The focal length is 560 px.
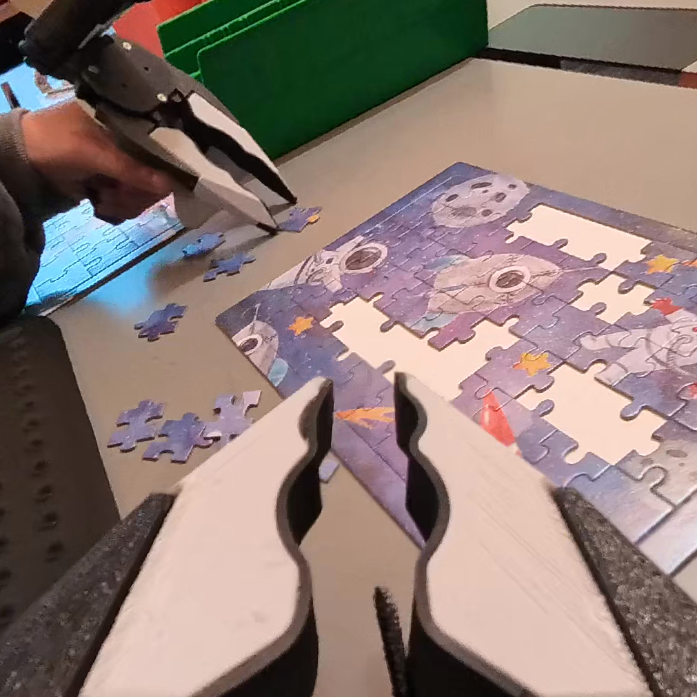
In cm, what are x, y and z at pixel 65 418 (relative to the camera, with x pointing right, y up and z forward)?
(-16.6, -4.5, 33.2)

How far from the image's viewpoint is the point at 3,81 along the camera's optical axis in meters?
1.59

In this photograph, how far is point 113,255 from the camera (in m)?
0.52

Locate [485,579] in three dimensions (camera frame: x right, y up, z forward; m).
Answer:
(0.020, -0.033, 0.073)

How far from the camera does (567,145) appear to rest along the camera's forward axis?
15.92 inches

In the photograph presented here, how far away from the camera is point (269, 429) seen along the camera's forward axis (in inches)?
4.36

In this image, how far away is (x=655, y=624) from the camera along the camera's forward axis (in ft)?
0.21

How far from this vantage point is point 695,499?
186mm

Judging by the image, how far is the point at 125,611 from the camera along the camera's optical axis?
70 mm

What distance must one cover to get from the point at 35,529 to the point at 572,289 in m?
0.29

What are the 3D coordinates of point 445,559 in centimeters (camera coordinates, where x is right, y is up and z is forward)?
(1.4, -3.1, 7.6)

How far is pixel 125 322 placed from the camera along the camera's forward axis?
426 millimetres

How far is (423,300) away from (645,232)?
123 mm

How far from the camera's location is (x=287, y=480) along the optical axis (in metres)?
0.10
